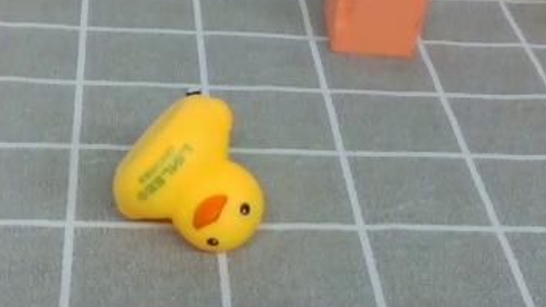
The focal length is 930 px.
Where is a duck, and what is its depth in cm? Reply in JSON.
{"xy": [177, 175], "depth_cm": 29.3}
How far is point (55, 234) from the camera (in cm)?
30.9
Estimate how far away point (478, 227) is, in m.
0.335
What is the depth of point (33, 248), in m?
0.303
